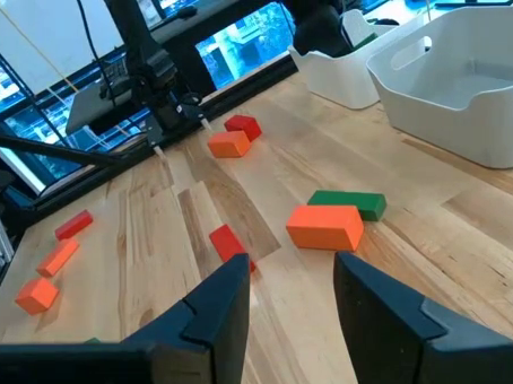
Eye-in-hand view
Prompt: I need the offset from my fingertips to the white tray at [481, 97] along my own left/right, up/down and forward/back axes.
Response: 6.2 inches to the right, 1.4 inches up, 7.6 inches forward.

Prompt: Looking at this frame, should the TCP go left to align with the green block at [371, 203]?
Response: No.

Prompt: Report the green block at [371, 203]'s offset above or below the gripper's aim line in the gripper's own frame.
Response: 2.4 inches down.

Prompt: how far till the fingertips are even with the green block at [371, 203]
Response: 8.7 inches.

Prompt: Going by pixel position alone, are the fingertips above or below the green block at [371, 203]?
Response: Below.

